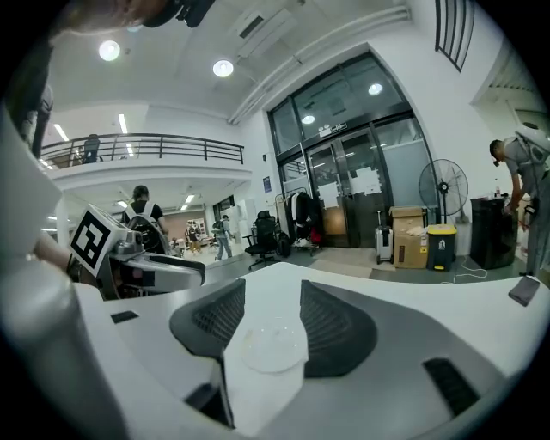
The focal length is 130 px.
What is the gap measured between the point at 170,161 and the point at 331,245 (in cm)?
463.0

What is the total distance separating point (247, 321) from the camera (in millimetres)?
319

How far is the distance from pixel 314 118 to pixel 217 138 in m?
3.156

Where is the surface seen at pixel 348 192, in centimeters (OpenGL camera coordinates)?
(158.5, 57.3, -256.7)

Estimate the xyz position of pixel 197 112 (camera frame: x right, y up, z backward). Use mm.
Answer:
(-2638, 3617, -3287)

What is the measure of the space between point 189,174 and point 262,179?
211.5 cm

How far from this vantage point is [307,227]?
9.420 feet

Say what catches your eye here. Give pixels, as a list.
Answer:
- clear plate [272, 347]

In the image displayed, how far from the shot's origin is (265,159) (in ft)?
12.338

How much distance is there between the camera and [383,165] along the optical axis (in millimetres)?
1961

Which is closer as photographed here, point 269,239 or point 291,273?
point 291,273

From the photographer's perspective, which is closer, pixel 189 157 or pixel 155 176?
pixel 155 176

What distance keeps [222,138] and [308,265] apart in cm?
470.8

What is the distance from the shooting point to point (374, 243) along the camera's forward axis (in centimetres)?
230.8

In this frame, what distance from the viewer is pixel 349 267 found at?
187.8cm

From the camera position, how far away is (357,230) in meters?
2.533

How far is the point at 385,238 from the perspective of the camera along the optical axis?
1559 millimetres

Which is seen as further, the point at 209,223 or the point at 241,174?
the point at 209,223
